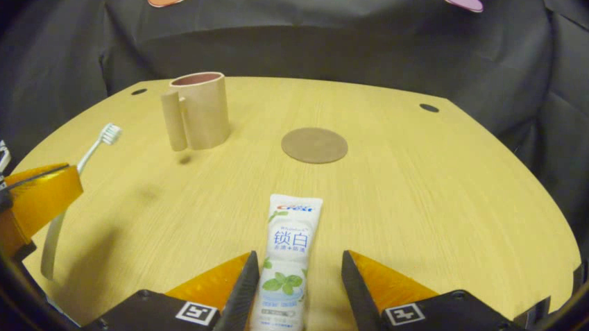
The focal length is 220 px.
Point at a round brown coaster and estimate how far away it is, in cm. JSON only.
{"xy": [314, 146], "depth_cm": 31.6}
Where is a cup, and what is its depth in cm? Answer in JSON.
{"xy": [198, 110], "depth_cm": 26.2}
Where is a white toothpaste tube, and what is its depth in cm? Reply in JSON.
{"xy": [285, 262], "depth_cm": 14.3}
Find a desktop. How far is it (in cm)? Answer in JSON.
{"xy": [449, 199], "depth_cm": 22.8}
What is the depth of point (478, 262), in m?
0.146
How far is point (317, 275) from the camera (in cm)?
15.2
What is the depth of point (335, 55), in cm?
58.7
